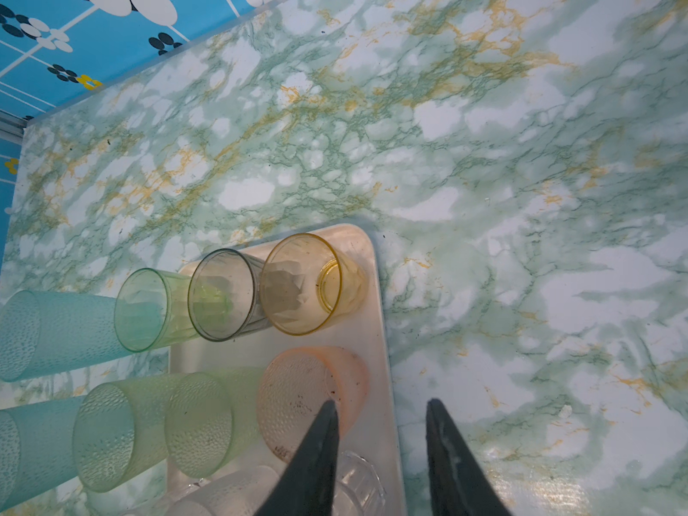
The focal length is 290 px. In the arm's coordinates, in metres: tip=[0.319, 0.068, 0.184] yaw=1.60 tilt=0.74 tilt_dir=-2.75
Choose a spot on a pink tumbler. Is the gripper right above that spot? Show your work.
Pink tumbler: at (302, 388)
Spot straight below the gripper: (437, 352)
Offset right in the image ≈ -0.089 m
Offset up in the image ≈ -0.016 m
Image right, in the arm's axes = (cos(yaw), sin(yaw)) = (cos(1.60), sin(1.60)) = (-0.029, 1.000)
Image up, in the arm's axes = (-sin(yaw), cos(yaw)) = (-1.000, -0.029)
Move = offset right × image right + offset up × image up = -0.089 × (-0.029, 1.000) + (-0.016) × (-1.000, -0.029) = (0.019, -0.089) m
Goal = tip + move = (0.319, 0.068) + (0.019, -0.089) = (0.338, -0.021) m
Distance to move = √(0.019² + (-0.089)²) = 0.091 m
Lined up (within 0.02 m)? 0.091 ≥ 0.02, so no
